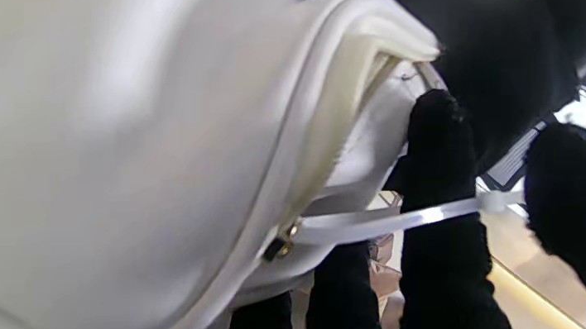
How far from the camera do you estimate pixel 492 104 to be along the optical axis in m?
0.164

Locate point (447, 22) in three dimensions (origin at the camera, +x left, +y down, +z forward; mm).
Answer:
(-55, -51, 158)

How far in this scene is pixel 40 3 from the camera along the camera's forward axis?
0.410ft

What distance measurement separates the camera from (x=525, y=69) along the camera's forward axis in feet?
0.537

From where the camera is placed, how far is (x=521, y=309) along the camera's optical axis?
3.065ft

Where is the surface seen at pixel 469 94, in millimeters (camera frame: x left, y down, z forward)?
(-65, -26, 163)

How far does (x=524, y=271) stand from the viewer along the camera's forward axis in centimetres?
103.5

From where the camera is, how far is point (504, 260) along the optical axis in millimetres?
1031

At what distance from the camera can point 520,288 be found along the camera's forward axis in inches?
38.92

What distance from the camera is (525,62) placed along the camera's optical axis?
164 mm

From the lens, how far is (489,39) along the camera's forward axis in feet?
0.527
